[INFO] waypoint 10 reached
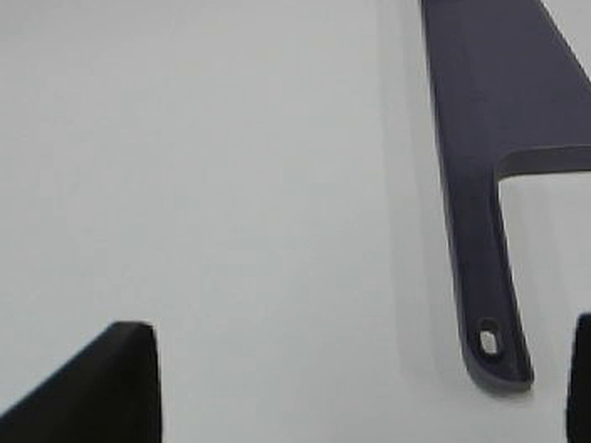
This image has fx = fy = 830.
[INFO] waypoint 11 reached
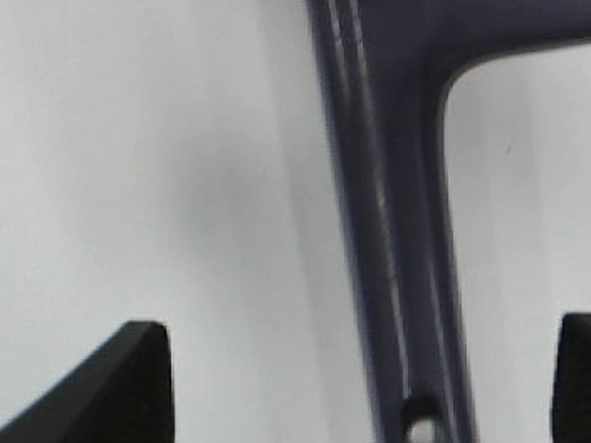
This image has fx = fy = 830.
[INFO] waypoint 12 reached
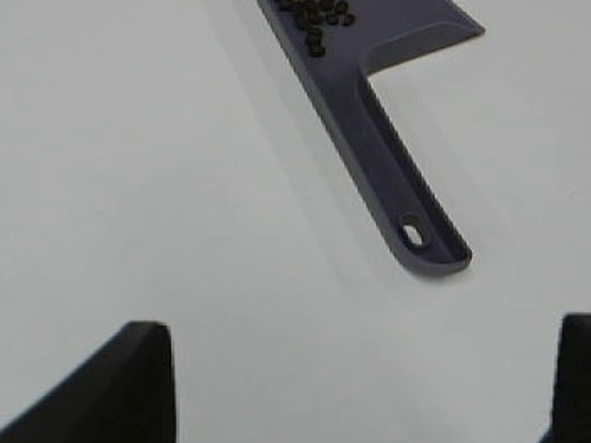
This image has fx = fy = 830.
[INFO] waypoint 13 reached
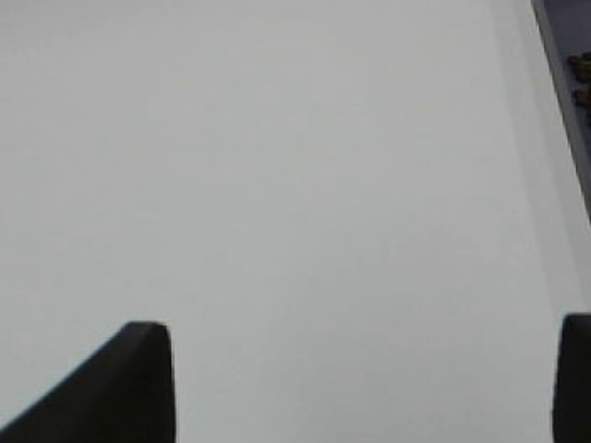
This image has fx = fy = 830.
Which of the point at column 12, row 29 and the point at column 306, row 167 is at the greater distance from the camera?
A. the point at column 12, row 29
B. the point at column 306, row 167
A

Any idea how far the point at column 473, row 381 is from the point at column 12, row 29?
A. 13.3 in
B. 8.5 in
A

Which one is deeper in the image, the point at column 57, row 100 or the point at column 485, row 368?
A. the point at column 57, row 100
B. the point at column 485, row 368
A

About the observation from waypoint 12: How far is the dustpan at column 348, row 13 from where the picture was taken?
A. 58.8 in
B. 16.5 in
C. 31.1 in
B

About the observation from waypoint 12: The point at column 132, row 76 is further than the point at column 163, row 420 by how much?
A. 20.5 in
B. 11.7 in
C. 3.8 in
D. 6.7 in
B

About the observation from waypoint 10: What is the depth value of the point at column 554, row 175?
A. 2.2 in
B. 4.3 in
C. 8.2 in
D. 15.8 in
D

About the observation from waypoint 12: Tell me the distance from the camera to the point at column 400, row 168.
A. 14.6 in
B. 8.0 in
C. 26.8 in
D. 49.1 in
A

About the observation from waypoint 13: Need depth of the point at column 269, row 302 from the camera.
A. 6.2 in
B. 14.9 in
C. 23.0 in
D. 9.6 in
B

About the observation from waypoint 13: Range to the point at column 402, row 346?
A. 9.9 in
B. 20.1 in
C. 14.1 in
C

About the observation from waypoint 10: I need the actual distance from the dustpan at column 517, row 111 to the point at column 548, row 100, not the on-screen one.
0.7 in.

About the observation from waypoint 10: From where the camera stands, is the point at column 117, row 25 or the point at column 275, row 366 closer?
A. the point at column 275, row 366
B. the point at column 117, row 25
A

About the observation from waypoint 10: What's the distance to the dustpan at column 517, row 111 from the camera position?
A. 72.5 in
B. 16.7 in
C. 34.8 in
B

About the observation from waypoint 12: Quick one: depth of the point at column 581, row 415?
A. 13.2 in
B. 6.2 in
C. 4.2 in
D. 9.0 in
C

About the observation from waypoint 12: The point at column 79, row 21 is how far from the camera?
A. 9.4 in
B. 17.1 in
B

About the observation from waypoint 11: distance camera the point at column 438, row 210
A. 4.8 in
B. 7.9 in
B

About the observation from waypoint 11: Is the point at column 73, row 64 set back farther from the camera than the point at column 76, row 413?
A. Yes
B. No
A

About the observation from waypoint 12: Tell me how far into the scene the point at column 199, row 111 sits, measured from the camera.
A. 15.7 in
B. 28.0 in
A

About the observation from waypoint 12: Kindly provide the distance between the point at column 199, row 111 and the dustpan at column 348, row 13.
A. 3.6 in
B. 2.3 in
A

